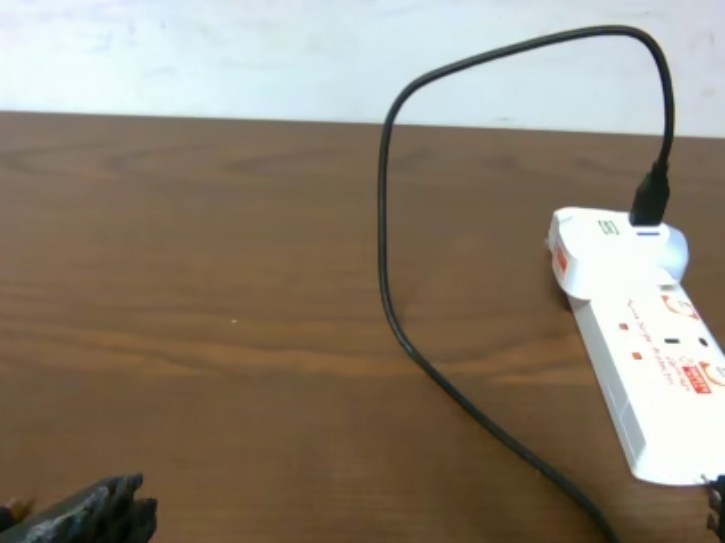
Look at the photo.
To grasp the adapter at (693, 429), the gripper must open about 0.056 m.
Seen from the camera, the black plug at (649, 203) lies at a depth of 0.307 m.
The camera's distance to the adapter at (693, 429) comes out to 0.238 m.
